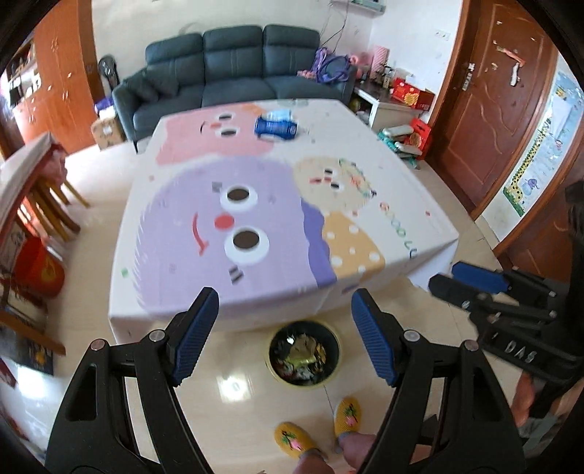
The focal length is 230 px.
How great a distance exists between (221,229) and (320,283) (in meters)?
0.176

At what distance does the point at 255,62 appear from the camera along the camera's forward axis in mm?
1890

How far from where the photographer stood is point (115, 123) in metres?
1.597

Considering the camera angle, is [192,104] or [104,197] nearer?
[104,197]

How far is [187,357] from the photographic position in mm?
73

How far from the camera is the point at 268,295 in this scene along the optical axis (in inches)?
11.53

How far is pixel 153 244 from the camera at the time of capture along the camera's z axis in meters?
0.323

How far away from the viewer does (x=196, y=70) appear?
1.726 metres

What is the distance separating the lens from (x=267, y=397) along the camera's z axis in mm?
685

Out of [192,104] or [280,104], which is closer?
[280,104]

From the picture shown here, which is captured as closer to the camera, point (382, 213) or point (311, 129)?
point (382, 213)

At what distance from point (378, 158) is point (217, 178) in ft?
1.277

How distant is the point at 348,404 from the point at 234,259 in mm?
759

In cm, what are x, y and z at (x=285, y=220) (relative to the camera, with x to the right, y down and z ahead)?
(-0.3, -1.8, 37.3)

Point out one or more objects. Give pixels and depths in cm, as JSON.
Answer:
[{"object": "yellow-rimmed dark trash bin", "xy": [304, 354], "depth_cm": 70.0}, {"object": "crumpled blue wrapper", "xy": [276, 128], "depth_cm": 50.7}]

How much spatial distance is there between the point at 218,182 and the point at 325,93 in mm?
1809

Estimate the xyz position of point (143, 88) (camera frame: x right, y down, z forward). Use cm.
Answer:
(-121.1, -119.4, 131.7)

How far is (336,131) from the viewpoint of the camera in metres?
0.582
